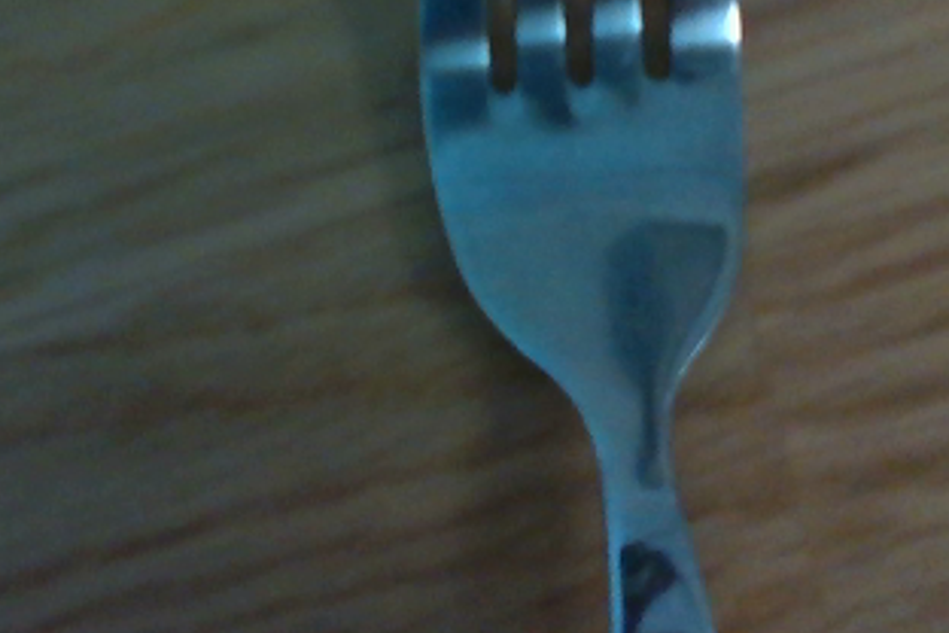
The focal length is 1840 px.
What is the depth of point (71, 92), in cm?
16.6
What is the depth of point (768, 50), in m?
0.163
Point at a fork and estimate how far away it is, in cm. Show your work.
Location: (591, 199)
Edge pixels: (439, 201), (743, 194)
Apparent size = √((743 − 439)² + (201 − 194)²) = 304 px
True size ≈ 2.5 cm
Distance from the camera = focal length × true size / apparent size = 1840 × 2.5 / 304 = 15.1 cm
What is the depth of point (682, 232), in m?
0.155
